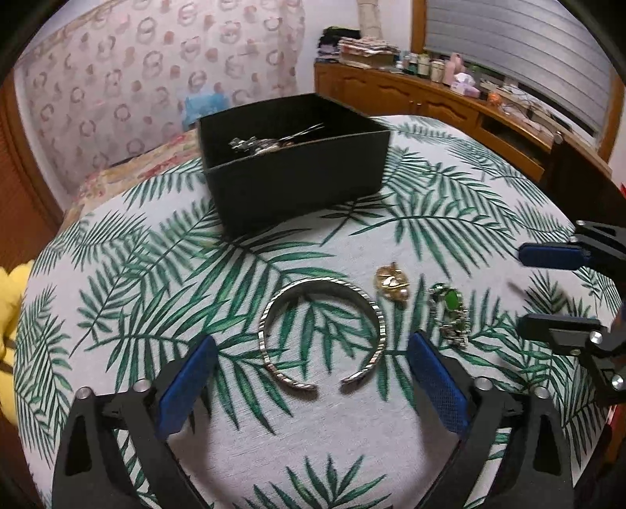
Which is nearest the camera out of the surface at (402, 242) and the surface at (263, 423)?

the surface at (263, 423)

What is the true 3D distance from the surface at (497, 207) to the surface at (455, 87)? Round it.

roughly 124 cm

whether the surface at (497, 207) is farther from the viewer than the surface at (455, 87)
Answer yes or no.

no

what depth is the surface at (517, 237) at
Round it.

roughly 16 cm

